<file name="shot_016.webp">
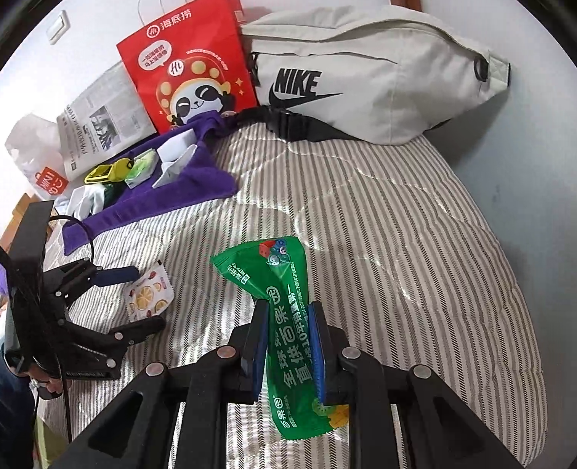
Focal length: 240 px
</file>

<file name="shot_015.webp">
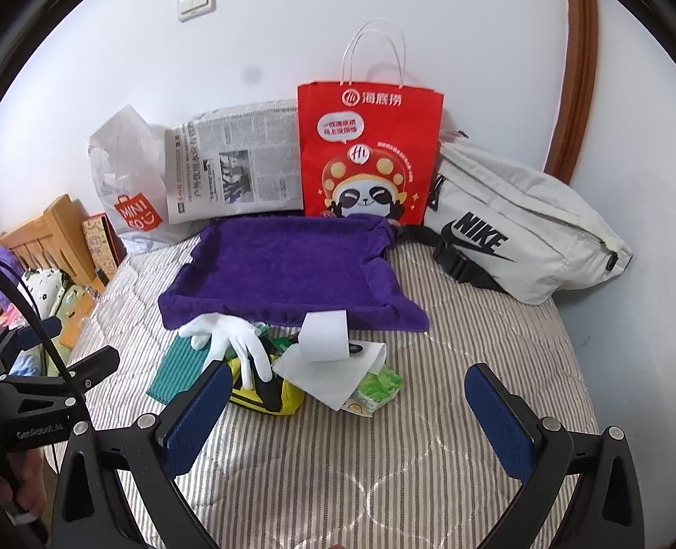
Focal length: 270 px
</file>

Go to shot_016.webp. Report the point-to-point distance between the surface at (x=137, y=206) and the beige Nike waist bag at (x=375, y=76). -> 0.338 m
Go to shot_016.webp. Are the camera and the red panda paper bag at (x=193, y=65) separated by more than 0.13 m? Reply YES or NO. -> YES
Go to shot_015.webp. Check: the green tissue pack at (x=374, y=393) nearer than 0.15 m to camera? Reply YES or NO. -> NO
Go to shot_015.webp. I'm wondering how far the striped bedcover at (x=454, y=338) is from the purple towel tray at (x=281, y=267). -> 0.292 m
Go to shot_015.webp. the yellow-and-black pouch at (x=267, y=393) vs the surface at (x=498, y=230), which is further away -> the surface at (x=498, y=230)
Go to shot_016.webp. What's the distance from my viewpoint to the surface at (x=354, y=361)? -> 0.071 m
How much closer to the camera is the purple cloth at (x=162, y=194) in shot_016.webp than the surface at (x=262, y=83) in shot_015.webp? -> 0.158 m
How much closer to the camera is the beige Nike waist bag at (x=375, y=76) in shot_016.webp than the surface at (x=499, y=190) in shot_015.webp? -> 0.169 m
